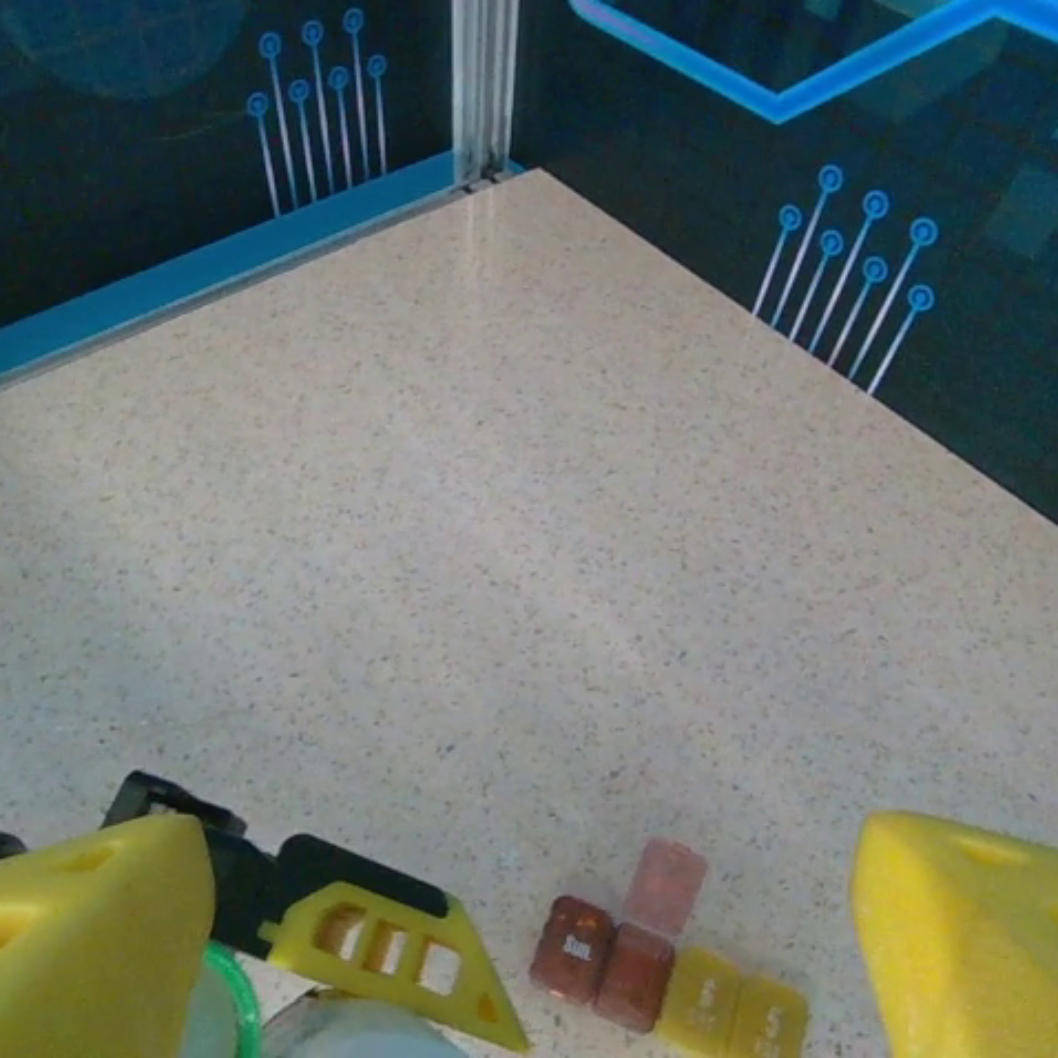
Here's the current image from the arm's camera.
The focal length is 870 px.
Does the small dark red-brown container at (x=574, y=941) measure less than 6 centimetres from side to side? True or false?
true
